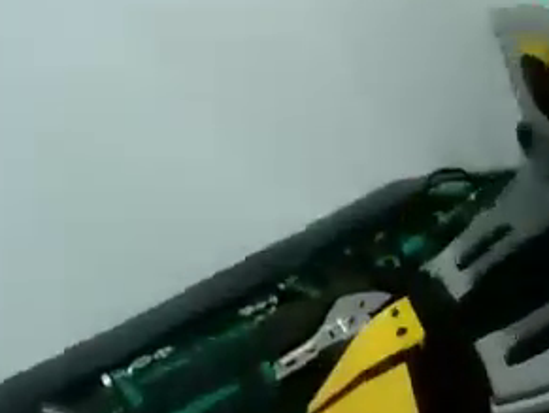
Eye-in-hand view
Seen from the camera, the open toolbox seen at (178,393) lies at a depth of 20.7cm.
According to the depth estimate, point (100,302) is 50.1cm from the camera.
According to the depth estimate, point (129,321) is 50.2cm from the camera.
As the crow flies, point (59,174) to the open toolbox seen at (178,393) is 39.4cm.
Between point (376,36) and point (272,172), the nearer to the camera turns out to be point (272,172).
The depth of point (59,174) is 48.3cm.
